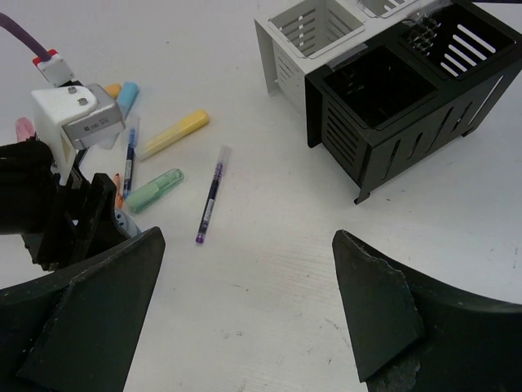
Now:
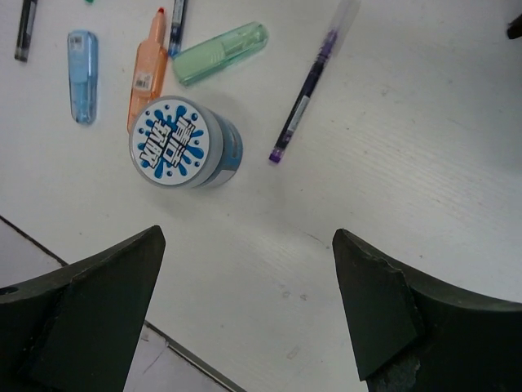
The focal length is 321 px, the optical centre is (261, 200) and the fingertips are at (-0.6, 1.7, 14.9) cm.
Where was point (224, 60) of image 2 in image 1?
[159, 192]
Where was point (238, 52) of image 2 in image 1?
[167, 186]
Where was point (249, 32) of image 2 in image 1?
[171, 174]
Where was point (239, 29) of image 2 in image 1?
[165, 174]
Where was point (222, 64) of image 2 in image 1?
[157, 195]
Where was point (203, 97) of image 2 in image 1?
[148, 216]
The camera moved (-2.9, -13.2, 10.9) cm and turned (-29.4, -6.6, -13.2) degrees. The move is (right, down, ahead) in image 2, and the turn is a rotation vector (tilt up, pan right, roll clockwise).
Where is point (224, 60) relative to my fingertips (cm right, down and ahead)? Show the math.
Same point in image 1: (159, 192)
Lens distortion: small
Corrected for the turn = (159, 192) rotated by (29.4, 6.6, 13.2) degrees = (211, -11)
Disparity in y = -11 − 60 = -71 px
Pixels from centre = -11 − 200 = -211 px
Depth = (focal length × move down − pixels from centre × move ahead) / disparity = (321 × (-13.2) − (-211) × 10.9) / (-71) = (-4237.2 − (-2299.9)) / (-71) = -1937.3 / (-71) = 27.3 cm
Right of the camera = (x − centre x) × depth / focal length = (224 − 261) × 27.3 / 321 = -3.1 cm
Down from the camera = (y − centre y) × depth / focal length = (60 − 200) × 27.3 / 321 = -11.9 cm
From the fingertips = (right, down, depth) − fingertips = (-3.1, -11.9, 27.3) − (-0.6, 1.7, 14.9) = (-2.5, -13.6, 12.4) cm
Would the fingertips close on that exact spot? no
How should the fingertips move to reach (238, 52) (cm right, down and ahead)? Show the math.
Same point in image 1: (167, 186)
Lens distortion: small
Corrected for the turn = (167, 186) rotated by (29.4, 6.6, 13.2) degrees = (220, -17)
Disparity in y = -17 − 52 = -69 px
Pixels from centre = -17 − 200 = -217 px
Depth = (focal length × move down − pixels from centre × move ahead) / disparity = (321 × (-13.2) − (-217) × 10.9) / (-69) = (-4237.2 − (-2365.3)) / (-69) = -1871.9 / (-69) = 27.1 cm
Right of the camera = (x − centre x) × depth / focal length = (238 − 261) × 27.1 / 321 = -1.9 cm
Down from the camera = (y − centre y) × depth / focal length = (52 − 200) × 27.1 / 321 = -12.5 cm
From the fingertips = (right, down, depth) − fingertips = (-1.9, -12.5, 27.1) − (-0.6, 1.7, 14.9) = (-1.3, -14.2, 12.2) cm
Would the fingertips close on that exact spot? no
